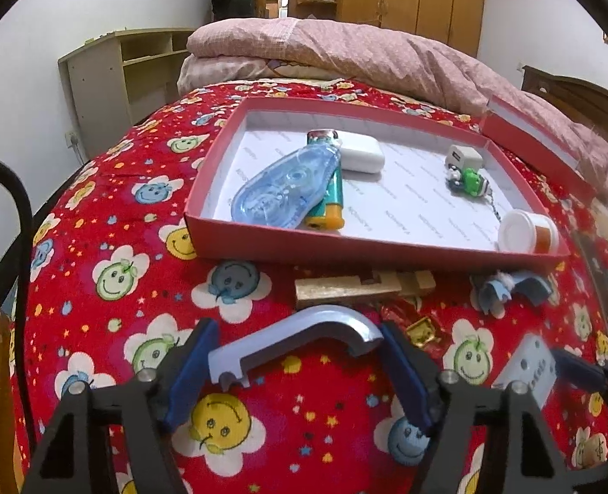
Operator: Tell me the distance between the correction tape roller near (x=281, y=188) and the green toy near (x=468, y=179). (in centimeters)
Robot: about 16.7 cm
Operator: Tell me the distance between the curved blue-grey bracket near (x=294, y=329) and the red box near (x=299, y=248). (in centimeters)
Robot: about 3.9 cm
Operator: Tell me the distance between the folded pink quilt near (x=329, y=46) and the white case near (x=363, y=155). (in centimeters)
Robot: about 61.7 cm
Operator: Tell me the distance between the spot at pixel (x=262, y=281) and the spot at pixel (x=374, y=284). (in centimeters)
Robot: about 5.7 cm
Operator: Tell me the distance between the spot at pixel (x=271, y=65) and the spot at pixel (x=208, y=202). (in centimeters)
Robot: about 64.9 cm
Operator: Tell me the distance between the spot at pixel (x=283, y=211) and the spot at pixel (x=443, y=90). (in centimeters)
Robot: about 74.7 cm
